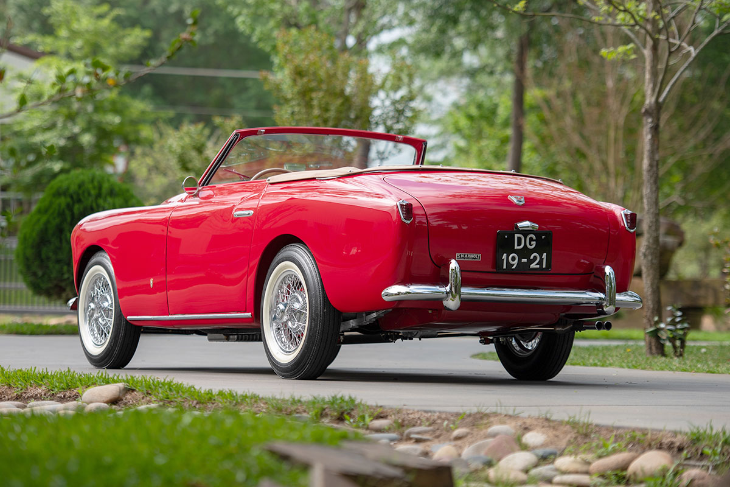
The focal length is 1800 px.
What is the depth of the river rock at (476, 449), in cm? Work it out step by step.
Endpoints: (461, 457), (492, 438)
True span ~ 14.5 cm
Apparent span = sqrt((492 - 461)**2 + (457 - 438)**2) = 36 px
Distance = focal length * true span / apparent span = 1800 * 14.5 / 36 = 725.0 cm
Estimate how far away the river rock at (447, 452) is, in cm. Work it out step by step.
Endpoints: (433, 455), (458, 455)
True span ~ 9.9 cm
Apparent span = 458 - 433 = 25 px
Distance = focal length * true span / apparent span = 1800 * 9.9 / 25 = 712.8 cm
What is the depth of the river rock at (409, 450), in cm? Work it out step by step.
Endpoints: (396, 447), (426, 453)
True span ~ 12.2 cm
Apparent span = sqrt((426 - 396)**2 + (453 - 447)**2) = 31 px
Distance = focal length * true span / apparent span = 1800 * 12.2 / 31 = 708.4 cm
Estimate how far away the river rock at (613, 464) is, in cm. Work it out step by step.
Endpoints: (589, 466), (636, 457)
True span ~ 18.0 cm
Apparent span = sqrt((636 - 589)**2 + (466 - 457)**2) = 48 px
Distance = focal length * true span / apparent span = 1800 * 18.0 / 48 = 675.0 cm
